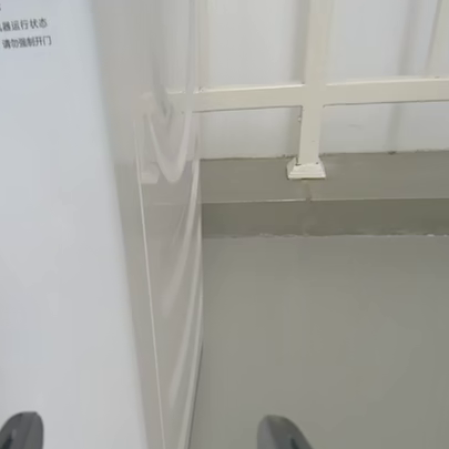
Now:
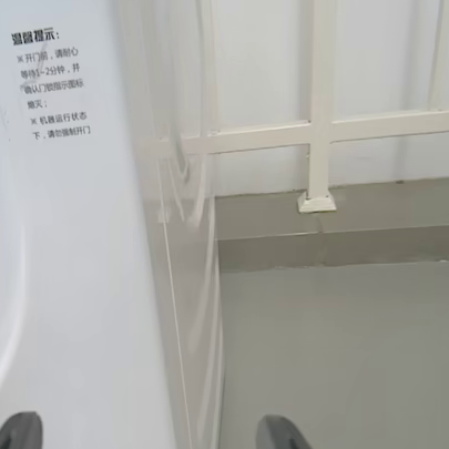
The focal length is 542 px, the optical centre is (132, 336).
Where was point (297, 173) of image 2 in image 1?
[288, 138]
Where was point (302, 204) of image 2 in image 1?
[291, 170]
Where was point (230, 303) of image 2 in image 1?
[211, 270]
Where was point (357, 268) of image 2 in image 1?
[343, 240]
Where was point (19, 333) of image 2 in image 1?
out of view
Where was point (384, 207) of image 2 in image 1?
[374, 178]
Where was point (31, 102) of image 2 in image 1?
out of view
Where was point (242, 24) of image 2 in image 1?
out of view
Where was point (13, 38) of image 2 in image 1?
out of view
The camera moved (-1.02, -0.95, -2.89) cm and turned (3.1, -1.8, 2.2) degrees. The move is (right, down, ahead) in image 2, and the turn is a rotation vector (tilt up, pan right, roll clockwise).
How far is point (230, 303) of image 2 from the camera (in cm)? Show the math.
Same point in image 1: (211, 270)
Lens distortion: small
Corrected for the turn = (211, 270) rotated by (-3.1, 1.8, -2.2) degrees = (226, 296)
Parallax in y = 296 − 303 = -7 px, too small to triangulate
Depth by eye ≈ 96.4 cm
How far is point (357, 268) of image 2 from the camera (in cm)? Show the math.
Same point in image 1: (343, 240)
Lens distortion: small
Corrected for the turn = (343, 240) rotated by (-3.1, 1.8, -2.2) degrees = (358, 261)
Parallax in y = 261 − 268 = -7 px, too small to triangulate
Depth by eye ≈ 98.1 cm
